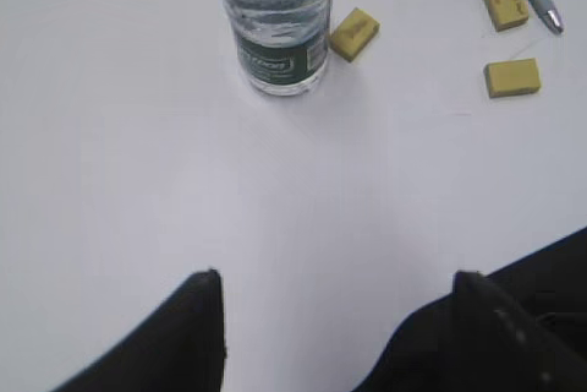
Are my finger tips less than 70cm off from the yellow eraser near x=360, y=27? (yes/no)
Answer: yes
